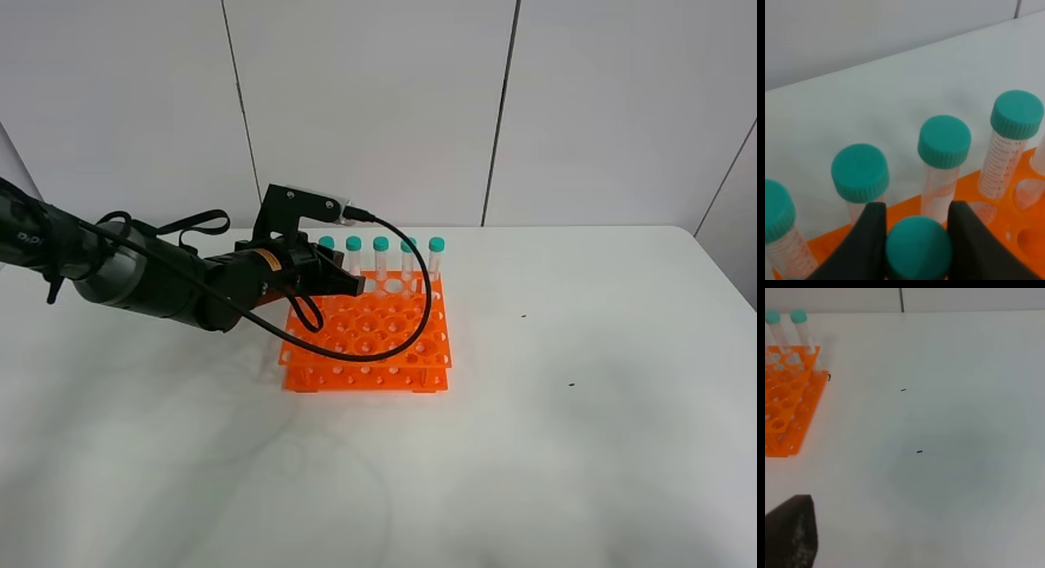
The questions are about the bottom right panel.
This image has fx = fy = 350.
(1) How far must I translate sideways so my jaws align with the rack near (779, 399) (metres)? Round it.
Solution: 0.21 metres to the left.
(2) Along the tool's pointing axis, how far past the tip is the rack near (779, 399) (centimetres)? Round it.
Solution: 36 centimetres.
